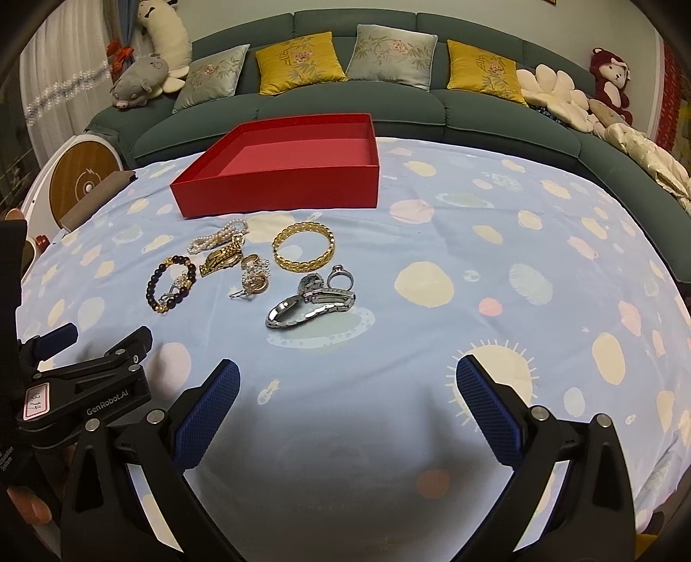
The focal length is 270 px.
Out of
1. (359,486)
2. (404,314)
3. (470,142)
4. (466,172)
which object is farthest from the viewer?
(470,142)

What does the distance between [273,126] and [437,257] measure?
37.8cm

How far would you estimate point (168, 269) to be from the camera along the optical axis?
0.736 feet

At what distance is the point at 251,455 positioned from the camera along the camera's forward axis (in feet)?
0.396

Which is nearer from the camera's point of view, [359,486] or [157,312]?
[359,486]

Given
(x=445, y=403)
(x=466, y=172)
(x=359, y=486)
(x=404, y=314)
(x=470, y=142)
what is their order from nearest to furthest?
1. (x=359, y=486)
2. (x=445, y=403)
3. (x=404, y=314)
4. (x=466, y=172)
5. (x=470, y=142)

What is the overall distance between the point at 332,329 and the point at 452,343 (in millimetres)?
82

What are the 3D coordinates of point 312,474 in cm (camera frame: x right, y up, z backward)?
(-1.8, -10.5, -11.5)

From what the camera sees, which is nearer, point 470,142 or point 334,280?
point 334,280

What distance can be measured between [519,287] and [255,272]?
227mm

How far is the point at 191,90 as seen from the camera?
0.974 meters

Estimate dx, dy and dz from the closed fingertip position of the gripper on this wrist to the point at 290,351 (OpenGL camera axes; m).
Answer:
(-0.037, -0.010, -0.038)

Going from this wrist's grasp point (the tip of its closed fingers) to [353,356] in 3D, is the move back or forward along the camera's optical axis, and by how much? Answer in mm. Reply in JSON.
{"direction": "forward", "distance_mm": 35}

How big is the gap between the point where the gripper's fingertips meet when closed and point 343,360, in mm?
36

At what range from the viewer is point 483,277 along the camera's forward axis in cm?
20.3

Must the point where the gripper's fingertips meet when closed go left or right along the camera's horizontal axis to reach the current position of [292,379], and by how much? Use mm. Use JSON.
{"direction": "left", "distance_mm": 34}

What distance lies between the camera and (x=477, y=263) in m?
0.214

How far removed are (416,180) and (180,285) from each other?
29.5 cm

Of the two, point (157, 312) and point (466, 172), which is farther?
point (466, 172)

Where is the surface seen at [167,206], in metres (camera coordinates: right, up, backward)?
(-0.259, 0.107, -0.312)

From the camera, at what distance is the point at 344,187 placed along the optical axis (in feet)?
0.826

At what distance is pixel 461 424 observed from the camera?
0.421 feet

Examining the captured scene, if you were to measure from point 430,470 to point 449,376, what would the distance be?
0.060 meters

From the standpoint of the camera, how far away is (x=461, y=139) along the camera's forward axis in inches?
32.28

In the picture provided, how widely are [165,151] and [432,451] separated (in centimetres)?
131.6

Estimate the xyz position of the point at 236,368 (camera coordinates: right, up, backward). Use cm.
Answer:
(-5.1, -4.1, -11.1)

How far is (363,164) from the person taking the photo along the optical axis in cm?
34.8
